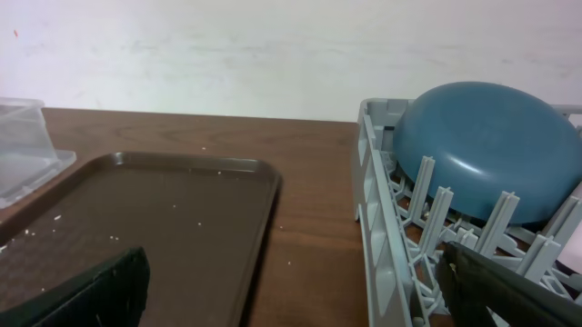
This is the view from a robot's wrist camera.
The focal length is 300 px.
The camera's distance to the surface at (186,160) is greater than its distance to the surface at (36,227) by 12 cm.
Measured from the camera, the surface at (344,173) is 45 cm away.
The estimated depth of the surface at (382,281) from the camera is 20 cm.
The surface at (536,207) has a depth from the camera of 28 cm.
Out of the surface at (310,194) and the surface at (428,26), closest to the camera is the surface at (310,194).
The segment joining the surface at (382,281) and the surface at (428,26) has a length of 48 cm.
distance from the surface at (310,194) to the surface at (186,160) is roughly 20 cm
